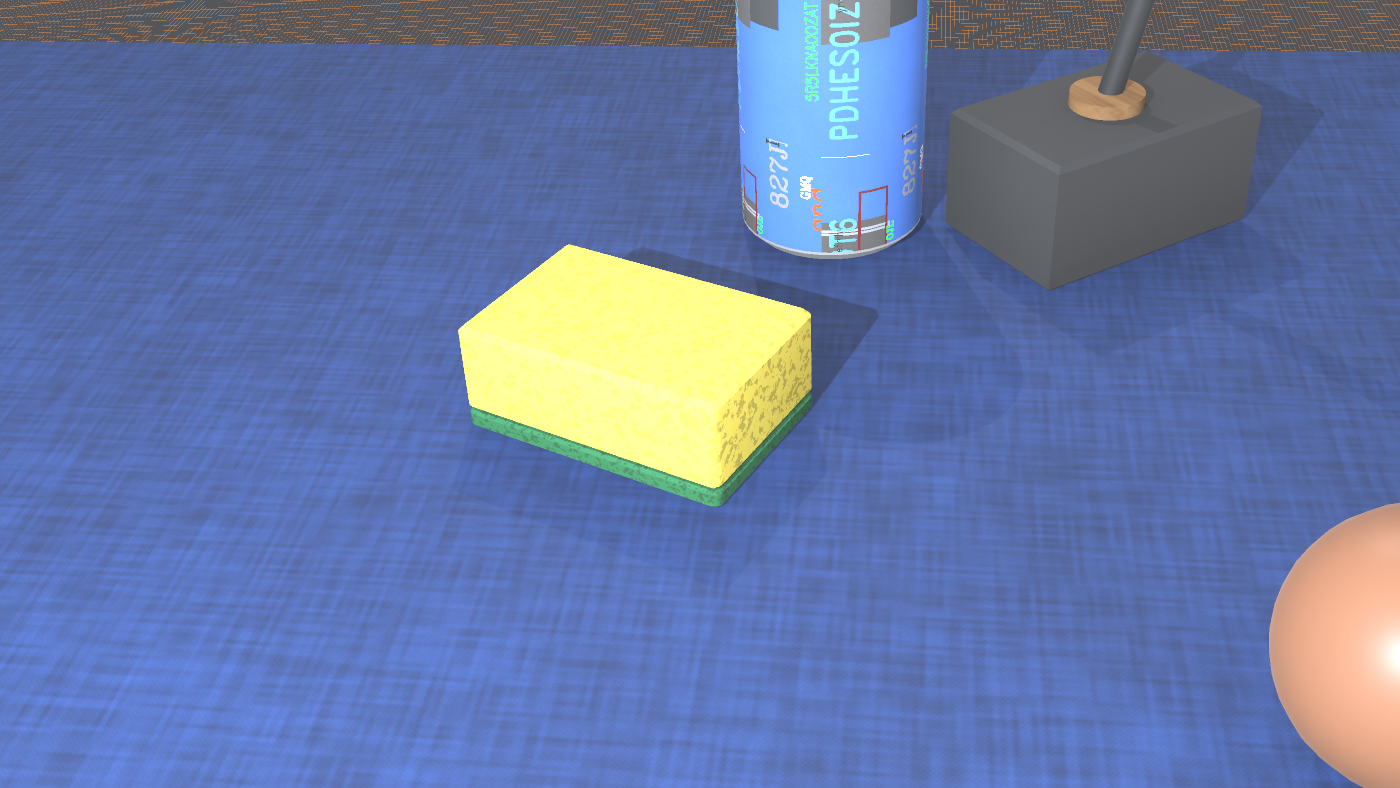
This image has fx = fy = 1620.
Where along the depth axis is the sponge seen at (640,371), counting from the camera? Report lengths in cm. A rough figure will do.
46 centimeters

Give me the direct distance from the sponge seen at (640,371) to the point at (1035,721). Report lengths in cm. A rough figure will do.
15 centimeters

Now find how far the point at (1231,181) is from the point at (552,673). Report lengths in cm. A rough figure will do.
31 centimeters

please estimate depth for the point at (631,287)
Report lengths in cm. A rough figure will do.
50 centimeters

In this image, is the point at (1224,587) over 20 centimeters away from the camera?
yes

What's the depth of the point at (702,444) in this frame? Report lengths in cm. A rough figure will do.
45 centimeters

Pick the nearer of the point at (1035,721) and the point at (435,519).
the point at (1035,721)

